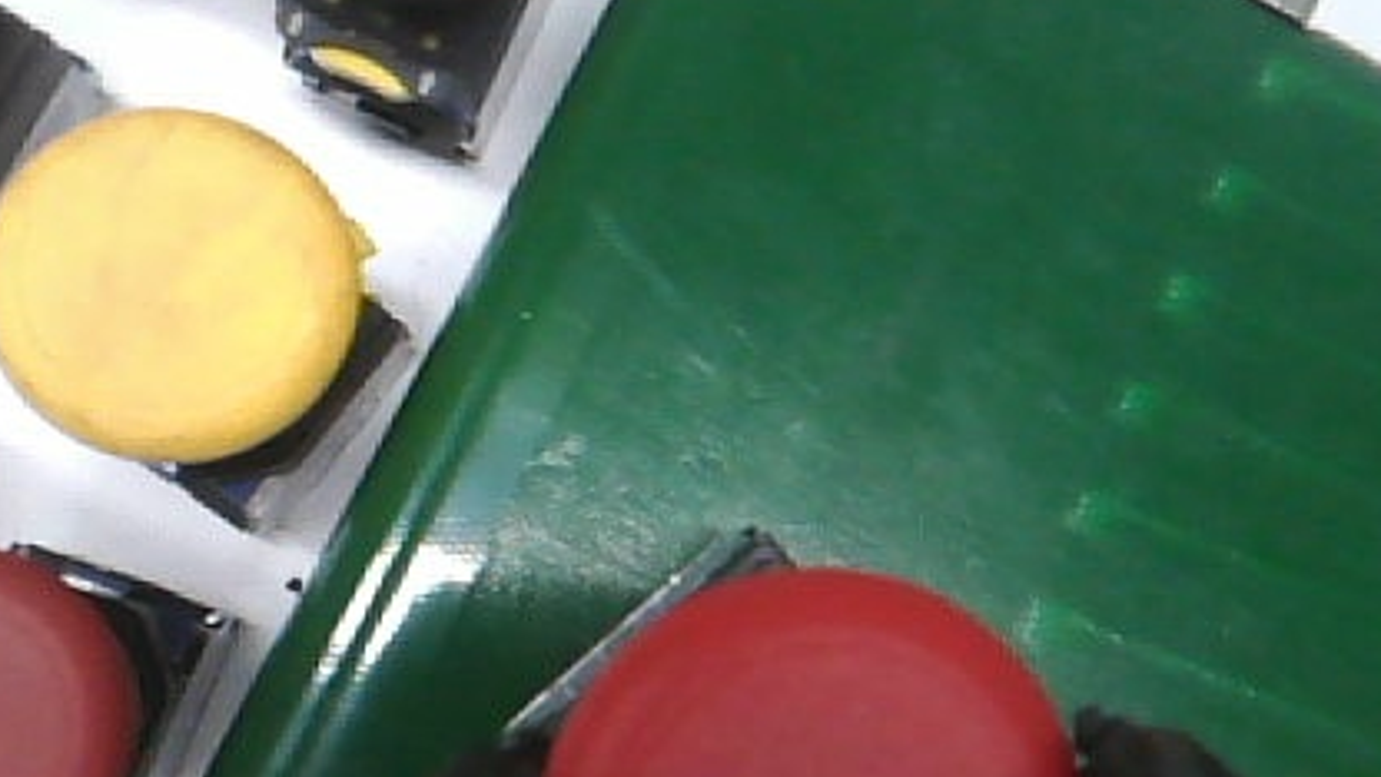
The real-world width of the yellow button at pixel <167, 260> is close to 0.038 metres.
